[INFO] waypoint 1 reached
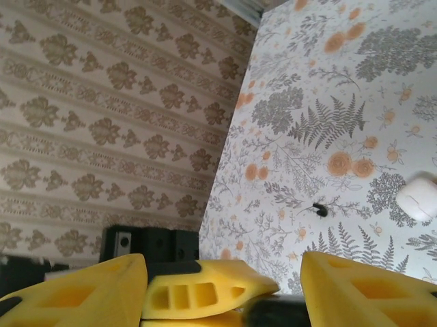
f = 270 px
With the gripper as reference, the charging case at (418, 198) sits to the right.
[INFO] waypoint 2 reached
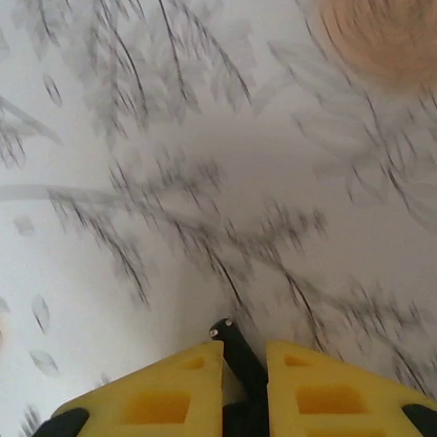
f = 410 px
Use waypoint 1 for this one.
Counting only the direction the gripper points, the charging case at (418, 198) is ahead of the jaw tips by 19.0 cm.
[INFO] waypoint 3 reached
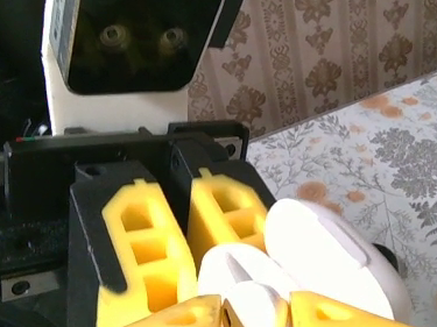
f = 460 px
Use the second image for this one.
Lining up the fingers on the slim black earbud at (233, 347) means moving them 0.2 cm left and 0.2 cm up.
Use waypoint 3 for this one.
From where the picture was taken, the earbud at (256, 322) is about 8.6 cm away.
